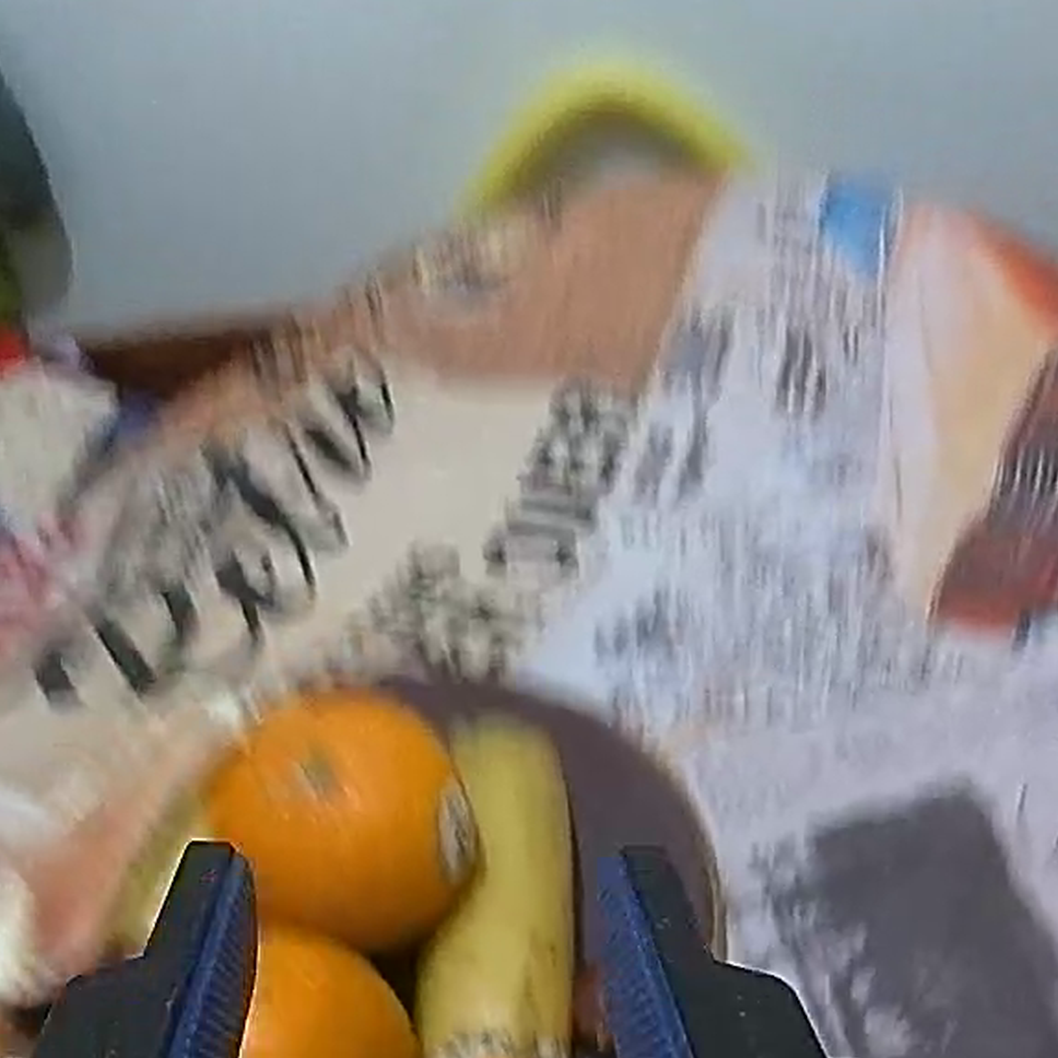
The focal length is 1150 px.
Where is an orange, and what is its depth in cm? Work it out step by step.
Position in the image: (340, 822)
Edges: (279, 707), (421, 941)
Span in the image = √((421 − 279)² + (941 − 707)²) = 274 px
Physical span ≈ 6.6 cm
Distance from the camera = focal length × physical span ÷ span in the image = 1150 × 6.6 ÷ 274 = 27.7 cm
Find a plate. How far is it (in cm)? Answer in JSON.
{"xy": [664, 802], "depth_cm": 30.7}
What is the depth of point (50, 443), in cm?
102.1
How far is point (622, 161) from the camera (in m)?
1.400
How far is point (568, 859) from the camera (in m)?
0.294
